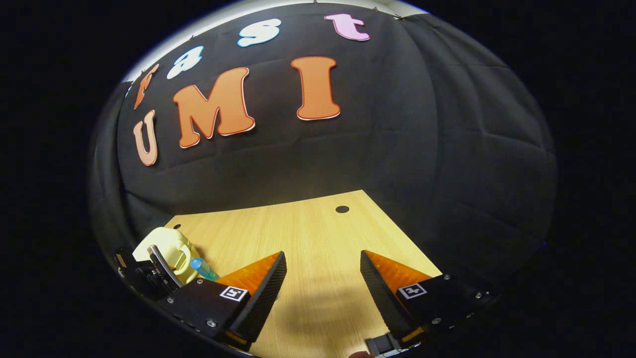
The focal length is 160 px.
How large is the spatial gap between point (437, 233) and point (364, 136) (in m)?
0.606

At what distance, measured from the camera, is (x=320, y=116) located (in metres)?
0.551

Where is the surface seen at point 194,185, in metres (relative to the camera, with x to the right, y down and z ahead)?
(-0.593, 0.007, 0.585)

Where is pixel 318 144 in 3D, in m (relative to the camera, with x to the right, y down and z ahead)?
(-0.004, -0.176, 0.611)

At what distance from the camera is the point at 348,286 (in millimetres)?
286

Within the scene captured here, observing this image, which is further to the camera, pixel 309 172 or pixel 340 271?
pixel 309 172

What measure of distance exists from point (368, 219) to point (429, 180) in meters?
0.336

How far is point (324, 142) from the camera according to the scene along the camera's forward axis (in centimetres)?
61.1

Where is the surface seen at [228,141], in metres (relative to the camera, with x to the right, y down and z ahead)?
(-0.354, -0.185, 0.530)

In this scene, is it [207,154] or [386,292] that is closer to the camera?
[386,292]

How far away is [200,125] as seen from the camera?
0.460 metres

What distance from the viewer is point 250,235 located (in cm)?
51.3

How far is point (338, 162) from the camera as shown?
669mm

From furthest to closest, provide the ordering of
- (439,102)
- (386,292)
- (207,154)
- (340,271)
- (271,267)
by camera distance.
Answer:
(207,154) > (439,102) > (340,271) > (271,267) > (386,292)

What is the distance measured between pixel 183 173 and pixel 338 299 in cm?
80.5

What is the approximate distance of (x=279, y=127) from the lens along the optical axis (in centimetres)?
54.7

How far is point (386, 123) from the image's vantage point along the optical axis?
0.604 metres

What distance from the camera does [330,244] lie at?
439 mm

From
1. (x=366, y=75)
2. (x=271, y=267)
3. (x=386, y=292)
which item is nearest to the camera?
(x=386, y=292)

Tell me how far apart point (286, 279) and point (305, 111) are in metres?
0.607

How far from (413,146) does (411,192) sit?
23.6 cm

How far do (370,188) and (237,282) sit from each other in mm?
762

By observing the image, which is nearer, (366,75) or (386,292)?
(386,292)
